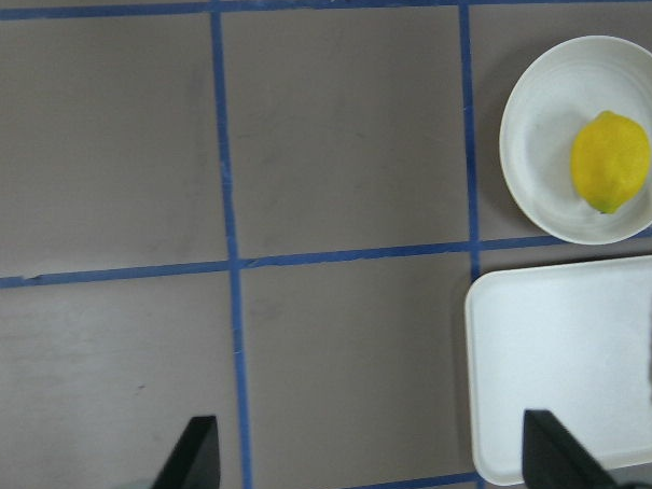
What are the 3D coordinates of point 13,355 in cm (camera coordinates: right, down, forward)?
(-29.2, 10.4, 46.8)

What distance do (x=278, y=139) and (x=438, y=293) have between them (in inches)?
8.59

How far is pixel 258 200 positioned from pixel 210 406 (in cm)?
20.5

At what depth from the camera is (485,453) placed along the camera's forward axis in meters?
0.515

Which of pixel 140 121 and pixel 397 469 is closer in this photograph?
pixel 140 121

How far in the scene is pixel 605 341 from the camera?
0.520 metres

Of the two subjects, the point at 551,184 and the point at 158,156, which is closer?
the point at 158,156

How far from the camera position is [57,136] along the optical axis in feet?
1.504

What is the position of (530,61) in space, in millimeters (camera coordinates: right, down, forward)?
(203, -181, 495)

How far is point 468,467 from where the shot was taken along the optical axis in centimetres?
51.7

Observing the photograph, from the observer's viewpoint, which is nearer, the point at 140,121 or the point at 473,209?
the point at 140,121

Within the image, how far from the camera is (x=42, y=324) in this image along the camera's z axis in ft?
1.538

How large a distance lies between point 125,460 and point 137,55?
0.384 meters

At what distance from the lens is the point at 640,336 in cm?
52.3

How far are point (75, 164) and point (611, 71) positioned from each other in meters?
0.525

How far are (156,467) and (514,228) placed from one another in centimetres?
42.5

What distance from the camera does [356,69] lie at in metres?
0.479

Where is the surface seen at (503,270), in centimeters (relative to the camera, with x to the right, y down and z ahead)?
(17.8, 2.6, 50.1)

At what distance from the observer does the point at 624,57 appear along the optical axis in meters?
0.487

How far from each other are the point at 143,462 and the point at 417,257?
333 mm

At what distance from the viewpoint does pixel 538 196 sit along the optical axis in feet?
1.638
